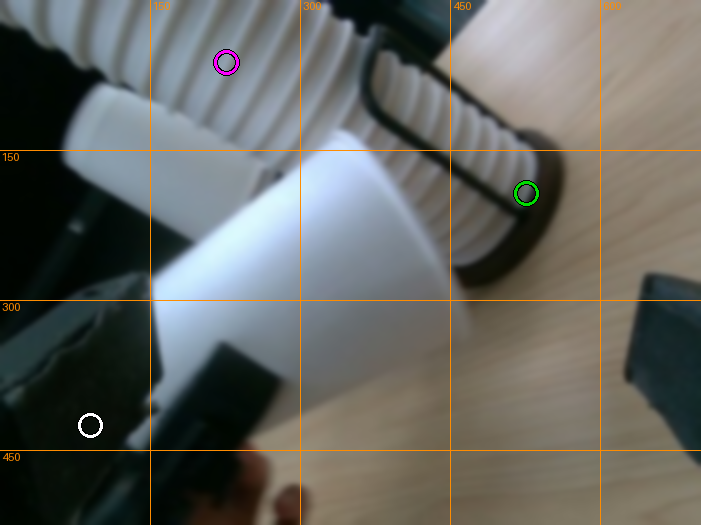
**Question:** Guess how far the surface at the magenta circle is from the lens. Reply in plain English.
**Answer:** Approximately 203 mm.

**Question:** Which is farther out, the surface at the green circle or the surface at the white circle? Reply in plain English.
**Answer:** The surface at the green circle.

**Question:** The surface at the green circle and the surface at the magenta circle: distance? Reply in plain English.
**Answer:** Best guess: 168 mm.

